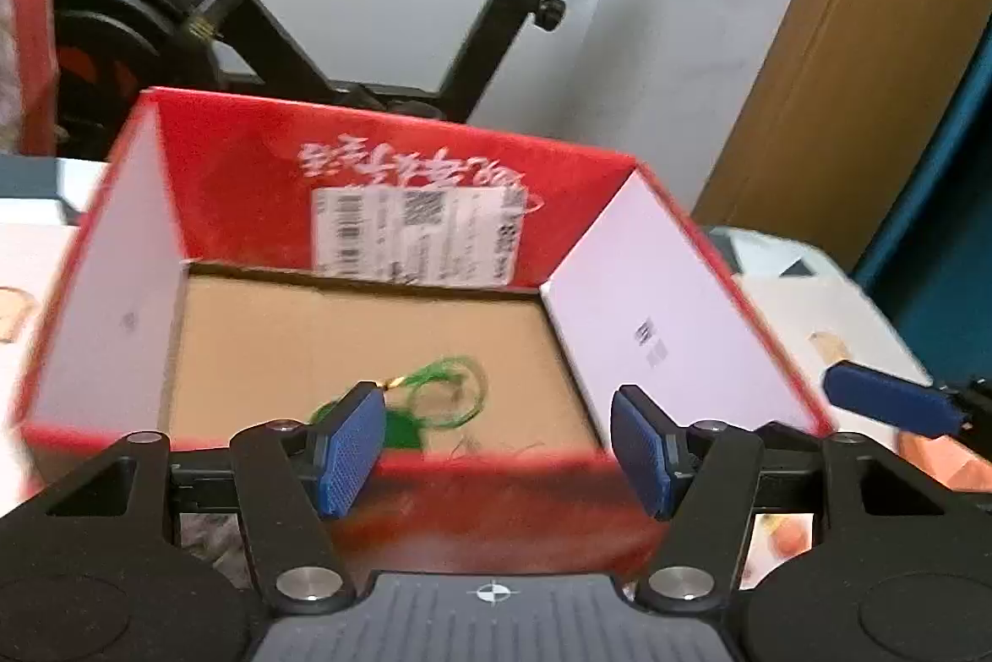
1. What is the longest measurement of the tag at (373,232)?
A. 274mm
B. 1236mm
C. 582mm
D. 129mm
D
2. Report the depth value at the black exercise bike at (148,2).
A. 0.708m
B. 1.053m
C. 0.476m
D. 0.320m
A
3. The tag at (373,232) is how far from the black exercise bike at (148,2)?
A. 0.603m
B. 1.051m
A
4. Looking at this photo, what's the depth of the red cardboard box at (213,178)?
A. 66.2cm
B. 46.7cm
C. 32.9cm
C
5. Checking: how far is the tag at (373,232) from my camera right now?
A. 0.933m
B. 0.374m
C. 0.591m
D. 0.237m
B
